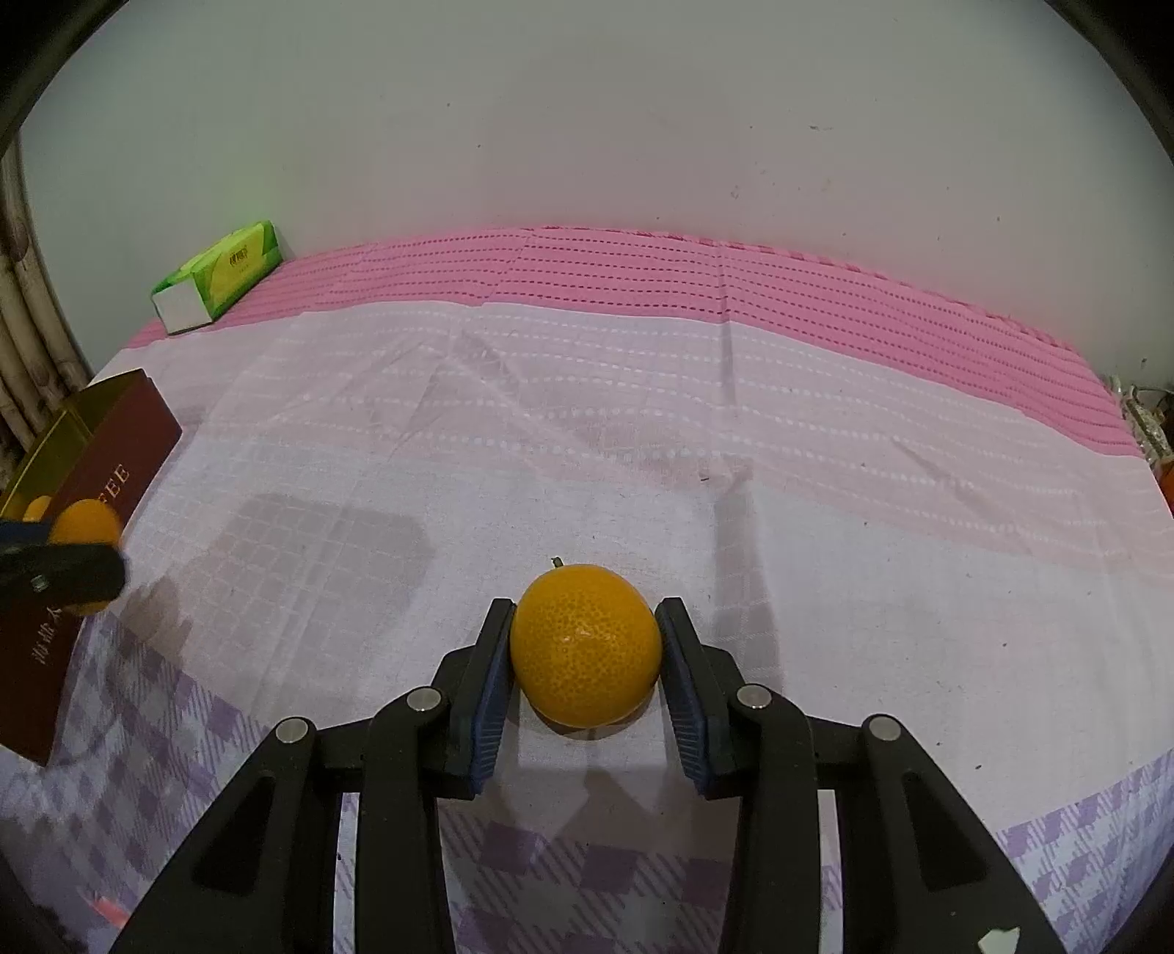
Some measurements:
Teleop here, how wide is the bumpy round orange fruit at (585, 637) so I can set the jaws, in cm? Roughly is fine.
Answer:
3cm
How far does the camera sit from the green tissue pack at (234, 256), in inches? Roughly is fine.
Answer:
12in
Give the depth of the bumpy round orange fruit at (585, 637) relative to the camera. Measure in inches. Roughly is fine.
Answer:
4in
